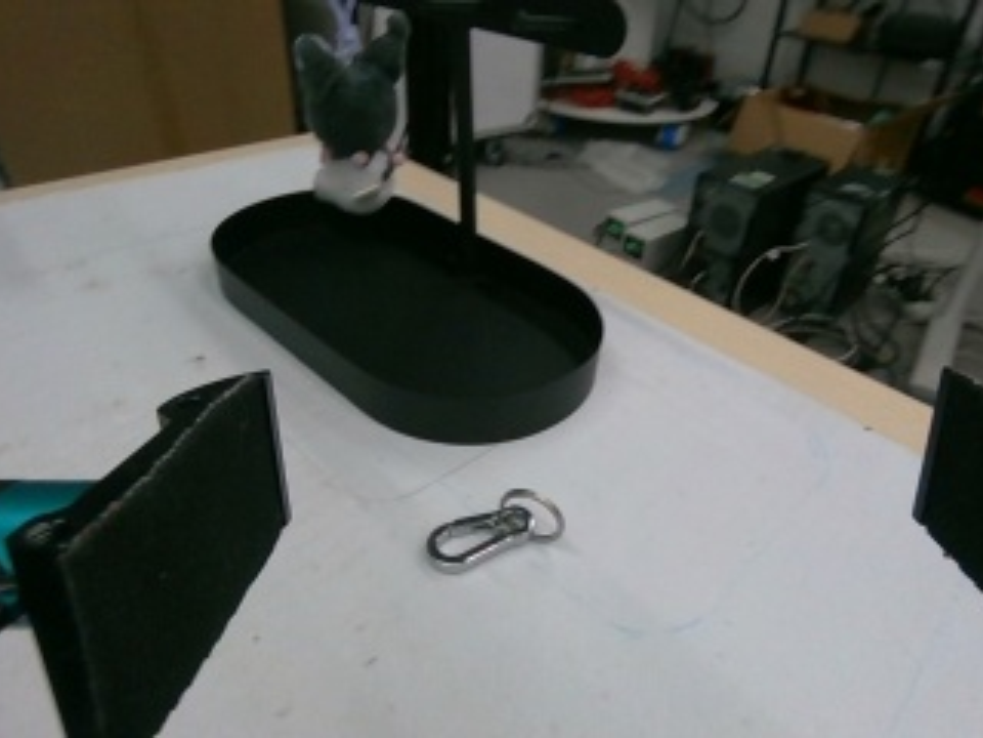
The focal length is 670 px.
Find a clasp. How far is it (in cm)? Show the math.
Position in the image: (493, 533)
Opposite edges: (426, 550), (555, 507)
Apparent size = sqrt((555 - 426)^2 + (550 - 507)^2) = 136 px
Real size ≈ 6.3 cm
Depth = focal length * real size / apparent size = 670 * 6.3 / 136 = 31.0 cm
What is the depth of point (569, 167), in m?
2.599
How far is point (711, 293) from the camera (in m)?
1.674
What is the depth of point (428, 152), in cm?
148.1
